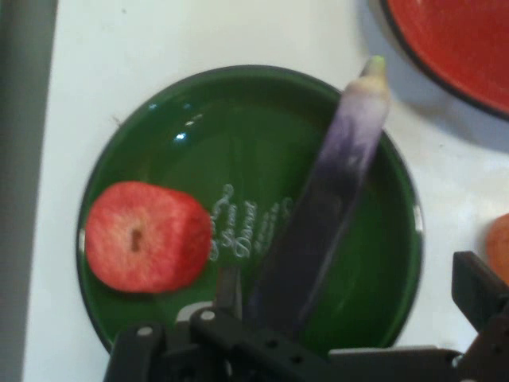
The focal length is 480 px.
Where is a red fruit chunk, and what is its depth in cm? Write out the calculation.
Pixel: (146, 235)
Edges: (84, 237), (211, 237)
Apparent size = 211 - 84 = 127 px
True size ~ 7.7 cm
Depth = focal length * true size / apparent size = 480 * 7.7 / 127 = 29.1 cm
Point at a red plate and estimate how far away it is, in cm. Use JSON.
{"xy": [453, 39], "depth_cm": 32.2}
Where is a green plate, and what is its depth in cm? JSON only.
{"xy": [238, 136], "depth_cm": 33.7}
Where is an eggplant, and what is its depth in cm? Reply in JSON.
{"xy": [333, 198], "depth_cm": 26.8}
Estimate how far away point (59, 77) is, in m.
0.379
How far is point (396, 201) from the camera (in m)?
0.290
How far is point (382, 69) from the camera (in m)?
0.282
